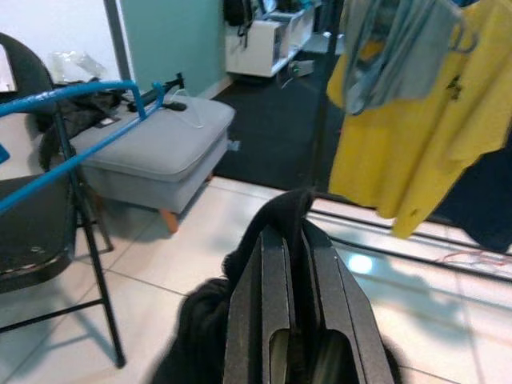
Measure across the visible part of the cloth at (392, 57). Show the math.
Actual size ≈ 18.9 cm
Edge pixels: (346, 57), (443, 57)
Apparent size = 443 − 346 = 97 px
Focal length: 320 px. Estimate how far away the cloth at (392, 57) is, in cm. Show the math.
Distance from the camera = focal length × actual size ÷ apparent size = 320 × 18.9 ÷ 97 = 62.4 cm
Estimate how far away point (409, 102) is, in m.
0.65
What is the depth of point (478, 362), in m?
0.78
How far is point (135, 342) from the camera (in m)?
0.81
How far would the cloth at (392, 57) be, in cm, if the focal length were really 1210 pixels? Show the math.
Distance from the camera = focal length × actual size ÷ apparent size = 1210 × 18.9 ÷ 97 = 235.8 cm
